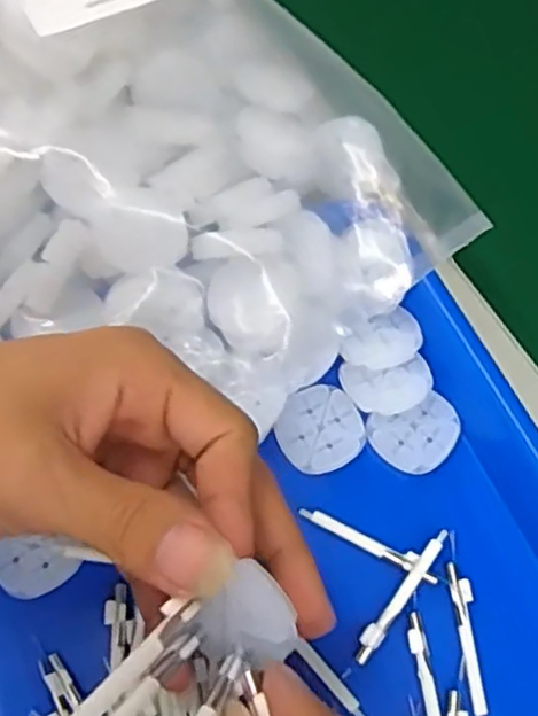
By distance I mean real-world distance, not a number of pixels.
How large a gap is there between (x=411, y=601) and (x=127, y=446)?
131 mm

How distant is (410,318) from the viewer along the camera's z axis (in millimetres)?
330

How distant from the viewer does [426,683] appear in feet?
0.93

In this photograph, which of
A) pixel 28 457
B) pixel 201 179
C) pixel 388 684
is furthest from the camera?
pixel 201 179

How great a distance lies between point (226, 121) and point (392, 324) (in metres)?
0.11

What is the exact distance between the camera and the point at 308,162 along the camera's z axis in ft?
1.11

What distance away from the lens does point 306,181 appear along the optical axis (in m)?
0.34

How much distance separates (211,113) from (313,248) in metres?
0.08

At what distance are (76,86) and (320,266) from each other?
0.12m

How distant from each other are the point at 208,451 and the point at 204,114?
6.88 inches

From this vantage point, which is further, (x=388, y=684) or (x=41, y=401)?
(x=388, y=684)

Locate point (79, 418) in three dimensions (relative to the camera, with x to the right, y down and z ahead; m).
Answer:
(-0.053, 0.017, 0.217)

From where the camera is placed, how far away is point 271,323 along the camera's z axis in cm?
29.3

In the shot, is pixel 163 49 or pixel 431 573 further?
pixel 163 49

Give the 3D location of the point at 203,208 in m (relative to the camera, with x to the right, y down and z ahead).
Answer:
(-0.026, -0.060, 0.310)

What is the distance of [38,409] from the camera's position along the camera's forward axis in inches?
8.19

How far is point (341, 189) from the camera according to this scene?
342mm

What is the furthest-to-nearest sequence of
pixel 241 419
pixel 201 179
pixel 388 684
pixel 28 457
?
pixel 201 179 > pixel 388 684 > pixel 241 419 > pixel 28 457

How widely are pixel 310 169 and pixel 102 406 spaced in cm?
16.6

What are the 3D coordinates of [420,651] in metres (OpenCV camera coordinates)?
(0.057, 0.110, 0.287)

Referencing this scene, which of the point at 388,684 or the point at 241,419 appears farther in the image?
the point at 388,684

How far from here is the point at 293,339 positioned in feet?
0.96

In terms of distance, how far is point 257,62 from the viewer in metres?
0.35
